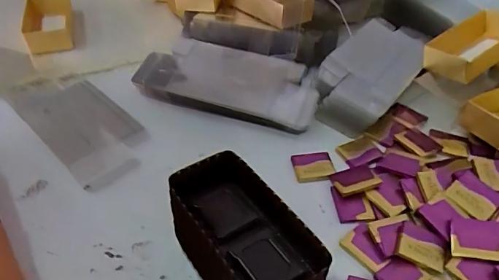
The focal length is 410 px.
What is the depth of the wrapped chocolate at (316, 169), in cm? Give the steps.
Edge pixels: (293, 170), (333, 164)
Real span ~ 4.0 cm
Span in the image = sqrt((333 - 293)**2 + (170 - 164)**2) = 40 px
Depth = focal length * real span / span in the image = 410 * 4.0 / 40 = 41.0 cm
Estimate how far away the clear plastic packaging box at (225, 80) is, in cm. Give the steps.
Edge pixels: (142, 61), (317, 106)
Real span ~ 20.6 cm
Span in the image = sqrt((317 - 142)**2 + (106 - 61)**2) = 181 px
Depth = focal length * real span / span in the image = 410 * 20.6 / 181 = 46.7 cm
